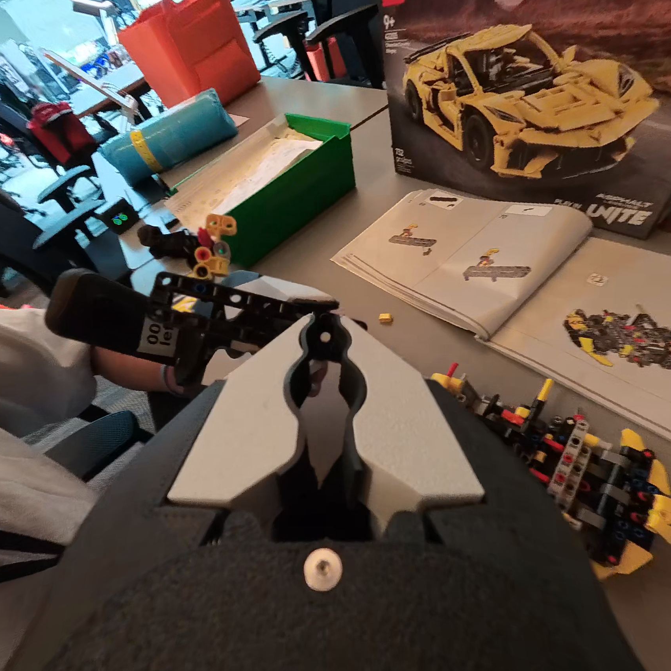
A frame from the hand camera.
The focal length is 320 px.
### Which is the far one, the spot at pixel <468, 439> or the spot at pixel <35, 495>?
The spot at pixel <35, 495>.

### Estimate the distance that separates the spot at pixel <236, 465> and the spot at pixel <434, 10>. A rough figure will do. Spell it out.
Twenty-one inches.

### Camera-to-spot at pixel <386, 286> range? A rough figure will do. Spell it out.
Seventeen inches.

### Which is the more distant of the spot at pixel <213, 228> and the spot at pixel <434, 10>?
The spot at pixel <434, 10>.

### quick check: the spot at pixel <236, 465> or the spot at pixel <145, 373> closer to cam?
The spot at pixel <236, 465>.

